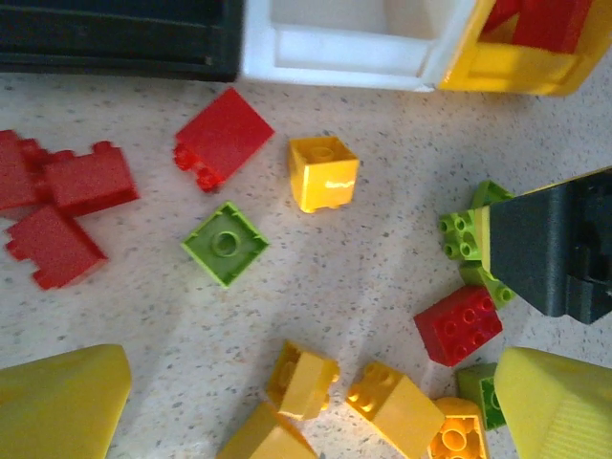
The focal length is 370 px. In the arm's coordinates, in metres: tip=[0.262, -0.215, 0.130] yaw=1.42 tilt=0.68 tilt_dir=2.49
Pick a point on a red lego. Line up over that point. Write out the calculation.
Red lego: at (458, 324)
Going straight down, the gripper lands at: (232, 314)
Error right in the image ≈ 0.136 m
Error up in the image ≈ -0.009 m
Image right, in the arm's axes = (cos(yaw), sin(yaw)) = (cos(1.42), sin(1.42)) = (0.150, 0.989)
Image up, in the arm's axes = (-sin(yaw), cos(yaw)) = (-0.989, 0.150)
Move = error right * image right + error up * image up = 0.136 * (0.150, 0.989) + (-0.009) * (-0.989, 0.150) = (0.029, 0.133) m
Target = tip + move = (0.262, -0.215) + (0.029, 0.133) = (0.291, -0.082) m
Distance to move = sqrt(0.029^2 + 0.133^2) = 0.136 m
Lined up before moving (within 0.02 m)? 0.136 >= 0.02, so no
